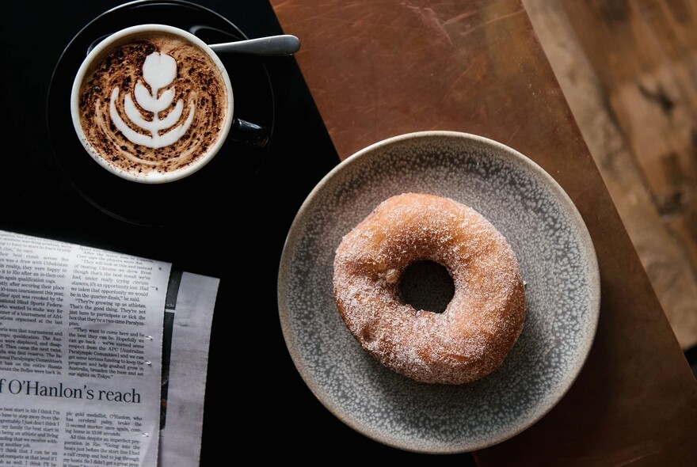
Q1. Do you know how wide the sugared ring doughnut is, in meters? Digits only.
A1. 0.109

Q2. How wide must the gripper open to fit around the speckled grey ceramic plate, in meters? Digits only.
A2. 0.184

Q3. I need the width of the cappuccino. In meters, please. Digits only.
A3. 0.087

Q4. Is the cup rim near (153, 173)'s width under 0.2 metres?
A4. Yes

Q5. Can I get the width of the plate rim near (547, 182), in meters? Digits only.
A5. 0.183

